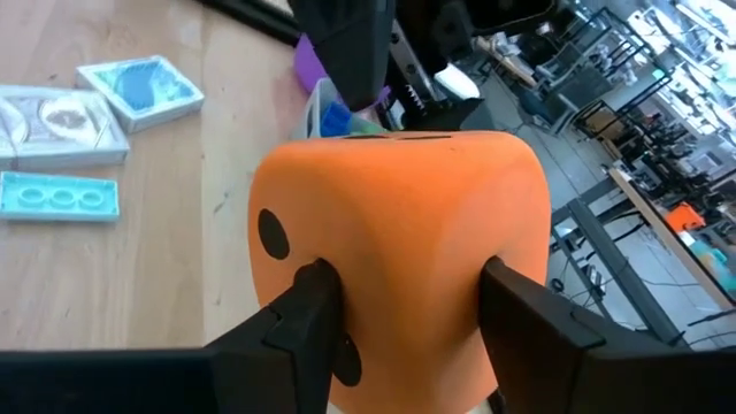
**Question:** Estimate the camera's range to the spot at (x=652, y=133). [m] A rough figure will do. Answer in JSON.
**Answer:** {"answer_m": 3.6}

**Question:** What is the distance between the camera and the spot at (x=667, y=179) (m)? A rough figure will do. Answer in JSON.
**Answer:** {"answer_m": 2.5}

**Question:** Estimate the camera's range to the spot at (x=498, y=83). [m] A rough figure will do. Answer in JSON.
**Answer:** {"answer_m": 4.0}

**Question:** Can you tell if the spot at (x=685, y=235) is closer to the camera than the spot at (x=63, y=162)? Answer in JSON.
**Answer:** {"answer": false}

